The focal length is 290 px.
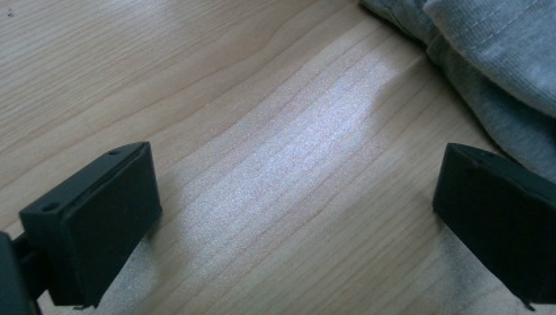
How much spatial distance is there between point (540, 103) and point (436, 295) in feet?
0.22

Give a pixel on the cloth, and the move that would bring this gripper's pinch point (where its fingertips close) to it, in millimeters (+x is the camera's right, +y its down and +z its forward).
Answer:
(484, 59), offset (55, -33, -23)

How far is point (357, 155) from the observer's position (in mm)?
106

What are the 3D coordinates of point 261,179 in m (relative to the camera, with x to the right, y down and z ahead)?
(-0.006, 0.008, 0.102)

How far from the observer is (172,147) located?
10.6 cm

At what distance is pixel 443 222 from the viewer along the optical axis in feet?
0.32

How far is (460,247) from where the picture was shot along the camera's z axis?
94 mm

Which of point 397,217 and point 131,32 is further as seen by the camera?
point 131,32

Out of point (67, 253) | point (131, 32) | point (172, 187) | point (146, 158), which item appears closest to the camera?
point (67, 253)

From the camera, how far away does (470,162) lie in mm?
73

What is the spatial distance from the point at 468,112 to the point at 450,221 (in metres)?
0.05

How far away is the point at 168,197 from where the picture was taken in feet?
0.33

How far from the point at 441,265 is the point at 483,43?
0.235ft

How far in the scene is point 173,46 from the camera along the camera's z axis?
12.4cm

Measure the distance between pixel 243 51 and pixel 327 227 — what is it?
8.1 centimetres

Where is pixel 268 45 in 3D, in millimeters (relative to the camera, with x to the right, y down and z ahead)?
(-4, -49, 125)

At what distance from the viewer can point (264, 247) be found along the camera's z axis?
0.09 meters

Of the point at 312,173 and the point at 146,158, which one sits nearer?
the point at 146,158
